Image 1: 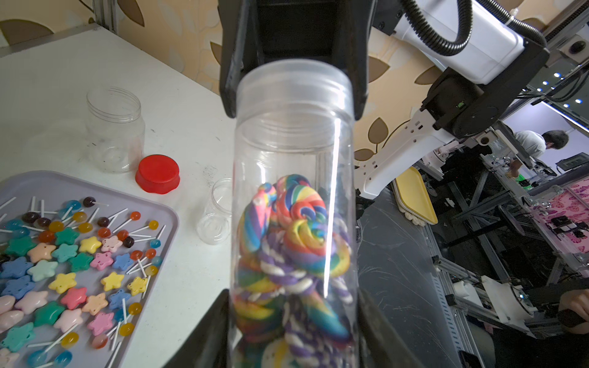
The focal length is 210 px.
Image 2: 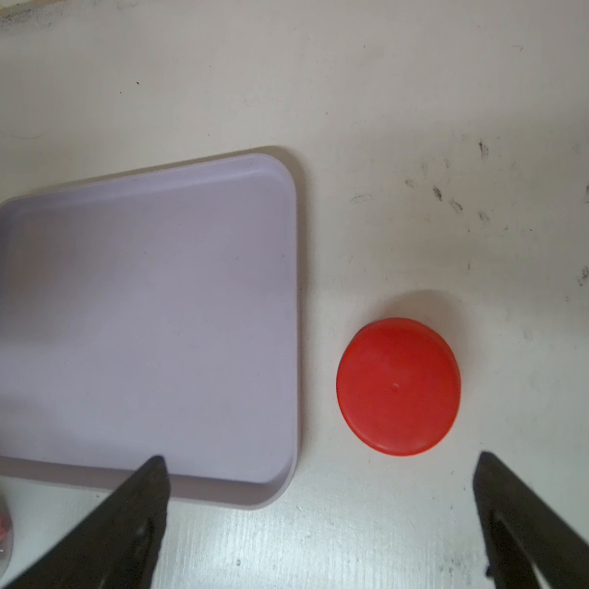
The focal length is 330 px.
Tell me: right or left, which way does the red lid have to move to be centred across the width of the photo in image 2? Left
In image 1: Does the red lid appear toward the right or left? Left
